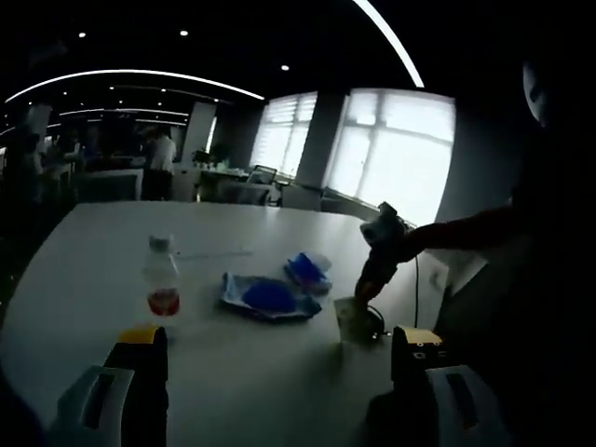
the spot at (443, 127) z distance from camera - 4.7 feet
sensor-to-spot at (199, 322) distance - 1.0 feet
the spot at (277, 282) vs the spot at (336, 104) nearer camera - The spot at (277, 282)
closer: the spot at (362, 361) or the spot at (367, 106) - The spot at (362, 361)
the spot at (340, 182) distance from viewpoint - 9.1 feet
